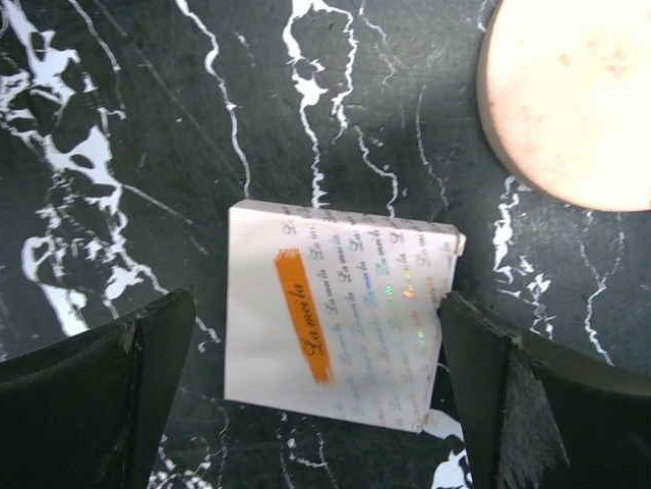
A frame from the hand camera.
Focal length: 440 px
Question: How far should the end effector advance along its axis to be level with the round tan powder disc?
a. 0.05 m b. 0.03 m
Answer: b. 0.03 m

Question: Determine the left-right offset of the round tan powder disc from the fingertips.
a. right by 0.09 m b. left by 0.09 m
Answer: a. right by 0.09 m

